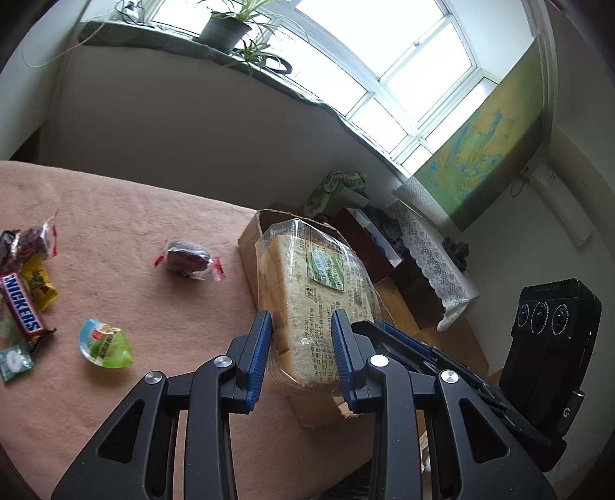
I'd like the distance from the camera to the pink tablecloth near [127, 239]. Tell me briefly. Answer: 8.3 in or so.
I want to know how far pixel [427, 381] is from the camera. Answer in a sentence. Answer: I'd estimate 2.7 in.
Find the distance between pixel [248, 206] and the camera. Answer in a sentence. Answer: I'd say 37.1 in.
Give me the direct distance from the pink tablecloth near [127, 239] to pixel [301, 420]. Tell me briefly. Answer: 10.5 in
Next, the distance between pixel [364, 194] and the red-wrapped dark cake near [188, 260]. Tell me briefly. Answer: About 37.3 in apart.
